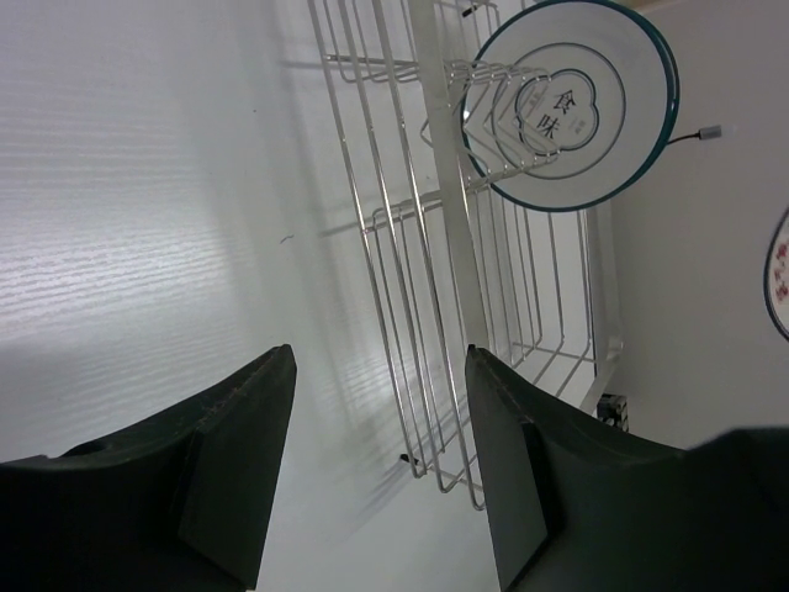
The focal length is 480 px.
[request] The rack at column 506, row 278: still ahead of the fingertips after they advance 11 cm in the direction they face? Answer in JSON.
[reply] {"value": true}
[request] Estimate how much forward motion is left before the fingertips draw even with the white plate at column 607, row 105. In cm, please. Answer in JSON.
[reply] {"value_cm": 32}
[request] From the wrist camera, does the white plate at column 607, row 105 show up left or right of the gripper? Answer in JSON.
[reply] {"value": "right"}
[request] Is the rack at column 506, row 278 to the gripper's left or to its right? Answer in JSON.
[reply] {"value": "right"}
